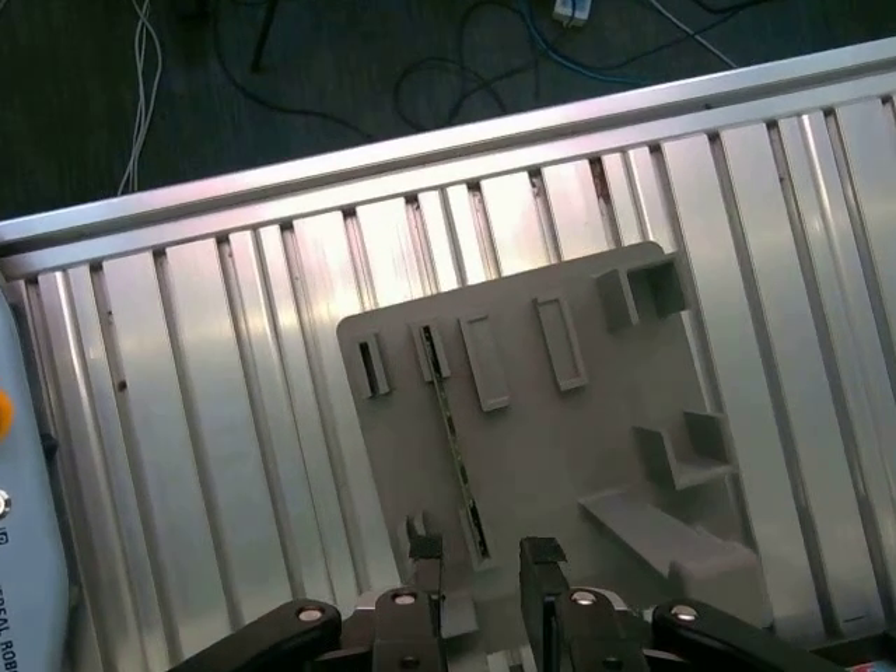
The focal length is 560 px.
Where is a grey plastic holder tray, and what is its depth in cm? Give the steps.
Position in the image: (592, 448)
Endpoints: (386, 514), (725, 427)
Span in the image = sqrt((725 - 386)**2 + (514 - 427)**2) = 350 px
Physical span ~ 19.9 cm
Distance = focal length * physical span / span in the image = 560 * 19.9 / 350 = 31.8 cm
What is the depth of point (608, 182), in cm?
35.0
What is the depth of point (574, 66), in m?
1.196
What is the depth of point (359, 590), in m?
0.334
